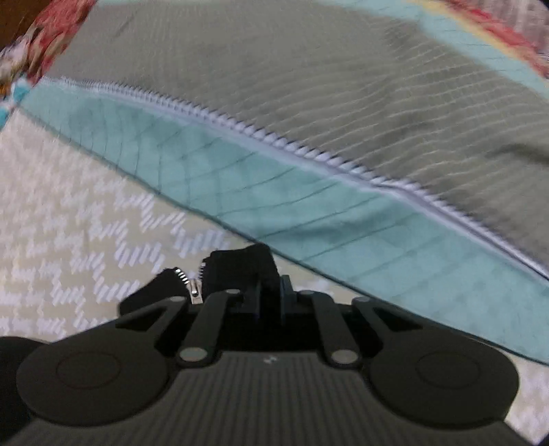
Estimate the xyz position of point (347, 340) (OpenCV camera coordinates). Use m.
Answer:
(0.020, 0.033, 0.063)

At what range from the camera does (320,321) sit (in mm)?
72

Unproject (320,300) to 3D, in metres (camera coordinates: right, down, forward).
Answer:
(0.017, 0.028, 0.086)

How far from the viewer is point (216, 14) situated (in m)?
0.24

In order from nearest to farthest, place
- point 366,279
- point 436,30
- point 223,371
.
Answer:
point 223,371 < point 366,279 < point 436,30

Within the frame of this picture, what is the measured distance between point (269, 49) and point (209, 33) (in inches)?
3.38

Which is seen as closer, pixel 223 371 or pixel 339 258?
pixel 223 371

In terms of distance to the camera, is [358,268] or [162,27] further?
[162,27]

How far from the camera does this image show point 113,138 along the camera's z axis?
225mm

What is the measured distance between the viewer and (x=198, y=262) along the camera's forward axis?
157 millimetres

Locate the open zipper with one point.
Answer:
[193, 284]

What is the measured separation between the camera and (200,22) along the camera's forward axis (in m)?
0.24

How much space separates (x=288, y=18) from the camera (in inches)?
8.68

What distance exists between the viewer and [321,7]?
22.0cm

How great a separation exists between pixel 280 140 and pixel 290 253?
0.09 m

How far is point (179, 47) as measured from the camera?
0.759 ft

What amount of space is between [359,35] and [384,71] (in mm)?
59

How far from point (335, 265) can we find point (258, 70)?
0.594 ft
